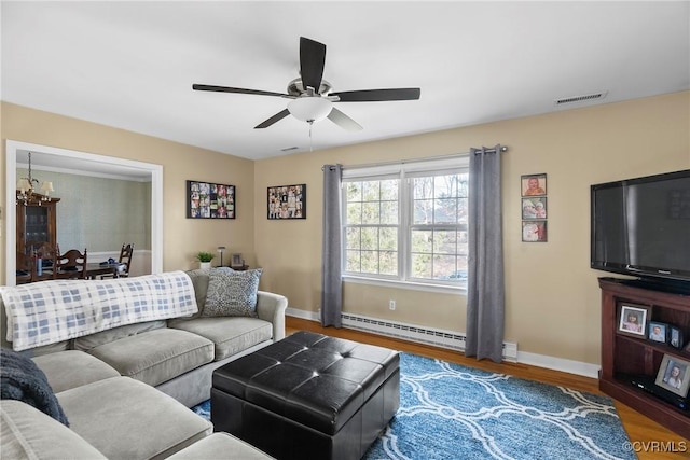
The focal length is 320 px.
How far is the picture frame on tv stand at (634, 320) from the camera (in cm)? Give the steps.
Endpoints: (632, 304), (632, 335)
Actual span ≈ 23.9 cm
Span in pixels = 335 − 304 = 31 px
Distance = focal length × actual span / span in pixels = 320 × 23.9 / 31 = 246.7 cm
